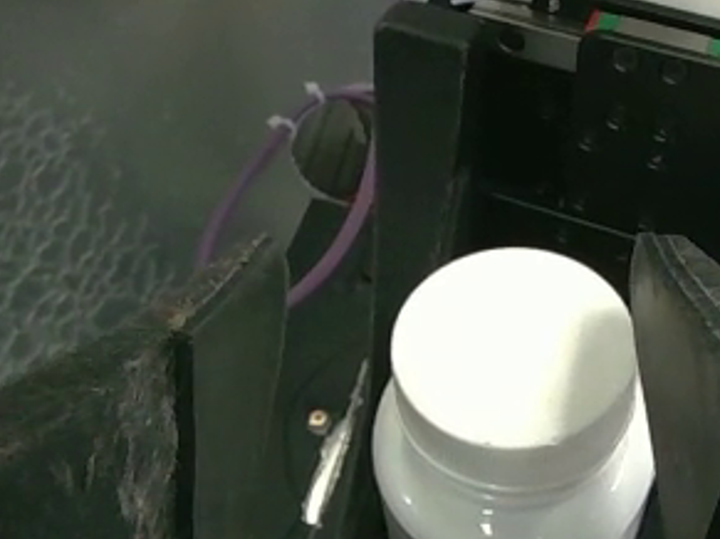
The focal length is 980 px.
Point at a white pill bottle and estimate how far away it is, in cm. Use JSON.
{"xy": [513, 461], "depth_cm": 14.3}
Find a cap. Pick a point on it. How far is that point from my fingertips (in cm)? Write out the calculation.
Where the fingertips would meet: pixel (459, 253), depth ≈ 14.9 cm
Cap: pixel (513, 352), depth ≈ 15.1 cm
Ahead = object depth - fingertip depth = 15.1 - 14.9 = 0.2 cm
Right of the fingertips ≈ 0.8 cm
Down from the fingertips ≈ 1.6 cm
Straight-line distance = sqrt(ahead^2 + right^2 + down^2) = sqrt(0.2^2 + 0.8^2 + 1.6^2) = 1.8 cm
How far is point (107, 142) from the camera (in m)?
0.590
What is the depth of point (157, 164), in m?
0.584
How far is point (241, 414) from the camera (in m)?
0.118
